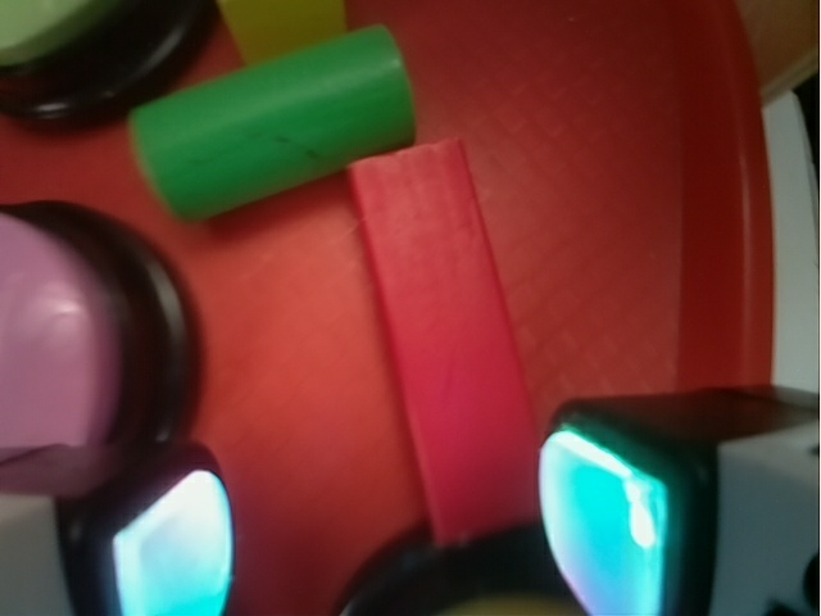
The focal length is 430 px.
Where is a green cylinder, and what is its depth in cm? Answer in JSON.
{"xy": [277, 122], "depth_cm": 9.4}
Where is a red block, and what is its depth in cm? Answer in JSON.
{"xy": [443, 359], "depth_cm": 9.8}
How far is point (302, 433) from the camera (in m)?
0.110
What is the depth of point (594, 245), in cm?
11.5
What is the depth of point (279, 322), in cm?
11.2
